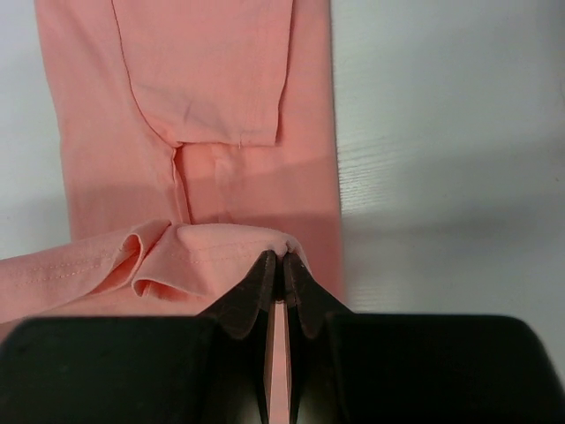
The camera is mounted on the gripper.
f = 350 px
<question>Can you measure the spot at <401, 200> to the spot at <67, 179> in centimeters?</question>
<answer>27.2</answer>
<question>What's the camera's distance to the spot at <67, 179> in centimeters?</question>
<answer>29.7</answer>
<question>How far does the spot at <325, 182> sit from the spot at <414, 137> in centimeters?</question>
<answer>6.2</answer>
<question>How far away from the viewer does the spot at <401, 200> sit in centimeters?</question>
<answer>22.0</answer>
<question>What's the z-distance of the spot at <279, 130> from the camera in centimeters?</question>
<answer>23.4</answer>
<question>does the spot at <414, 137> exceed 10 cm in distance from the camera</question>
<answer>yes</answer>
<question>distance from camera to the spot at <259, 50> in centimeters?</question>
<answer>23.2</answer>
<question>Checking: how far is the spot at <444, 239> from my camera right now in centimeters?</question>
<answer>21.4</answer>
